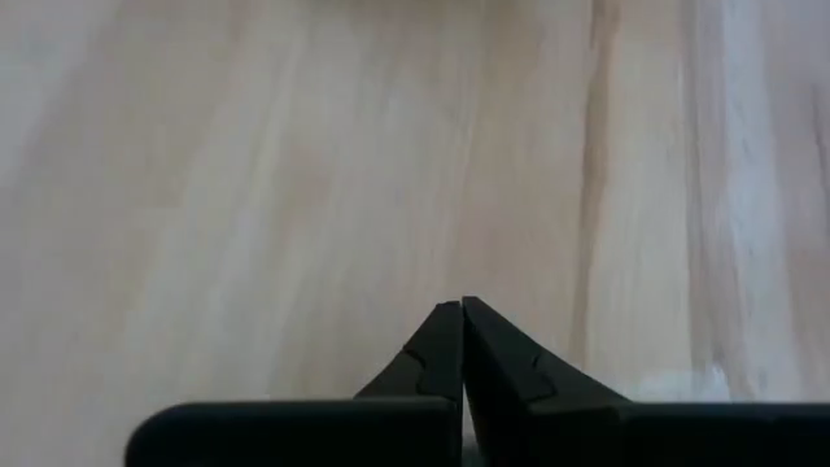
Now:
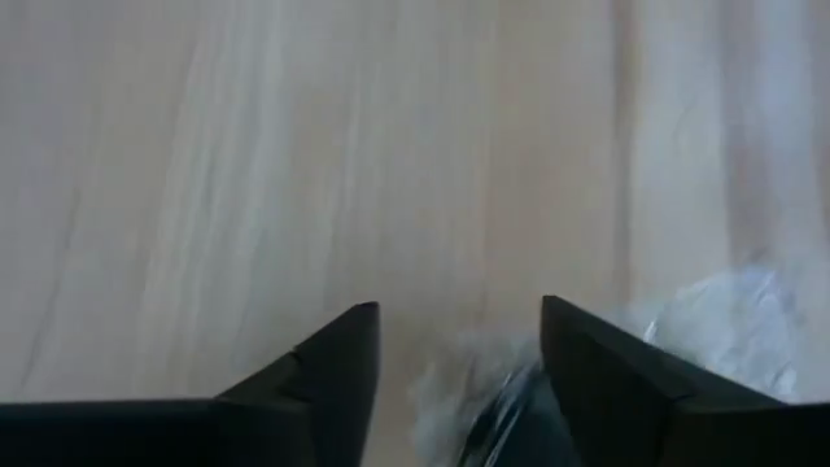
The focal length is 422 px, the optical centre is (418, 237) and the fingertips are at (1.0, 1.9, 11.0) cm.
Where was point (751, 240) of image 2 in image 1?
[714, 342]
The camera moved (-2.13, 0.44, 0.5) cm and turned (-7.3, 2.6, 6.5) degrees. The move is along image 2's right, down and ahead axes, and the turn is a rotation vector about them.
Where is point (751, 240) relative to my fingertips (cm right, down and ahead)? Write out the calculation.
Same point in image 1: (714, 342)
Lens distortion: small
Without the rotation = (714, 342) rotated by (7.3, -2.6, -6.5) degrees = (688, 253)
Parallax in x = 688 - 751 = -63 px
Pixels from centre = 688 - 418 = 270 px
Depth = (focal length * move right - pixels from centre * move ahead) / parallax = (422 * (-2.13) - 270 * 0.5) / (-63) = (-898.86 - 135) / (-63) = -1033.86 / (-63) = 16.4 cm
Right of the camera ~ 13.2 cm
Down from the camera ~ 0.1 cm
Offset = (right, down, depth) - fingertips = (13.2, 0.1, 16.4) - (1.0, 1.9, 11.0) = (12.2, -1.8, 5.4) cm
Is that point where the fingertips would close? no
